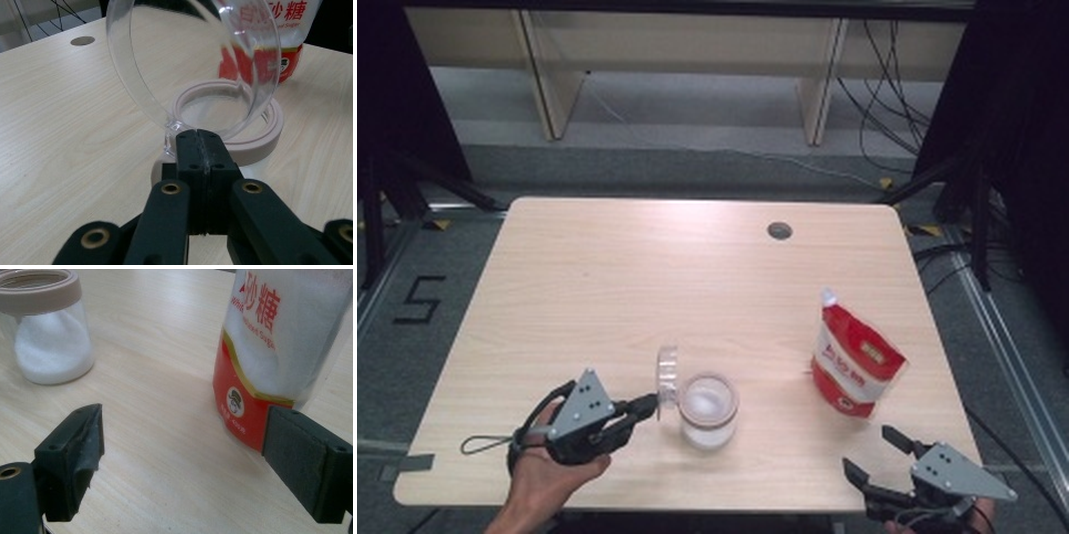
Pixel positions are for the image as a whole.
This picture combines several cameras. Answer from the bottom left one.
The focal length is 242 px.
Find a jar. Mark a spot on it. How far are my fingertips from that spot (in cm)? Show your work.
Where the fingertips would meet: at (179, 416), depth ≈ 11.2 cm
Jar: at (43, 330), depth ≈ 21.0 cm
Forward = object depth - fingertip depth = 21.0 - 11.2 = 9.8 cm
Right of the fingertips ≈ -11.1 cm
Down from the fingertips ≈ -6.9 cm
Total distance = √(forward² + right² + down²) = √(9.8² + (-11.1)² + (-6.9)²) = 16.3 cm
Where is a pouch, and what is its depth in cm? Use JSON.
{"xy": [281, 340], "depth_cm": 12.7}
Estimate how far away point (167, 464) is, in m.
0.183
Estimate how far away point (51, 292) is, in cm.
19.3
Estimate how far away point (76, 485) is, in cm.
7.2
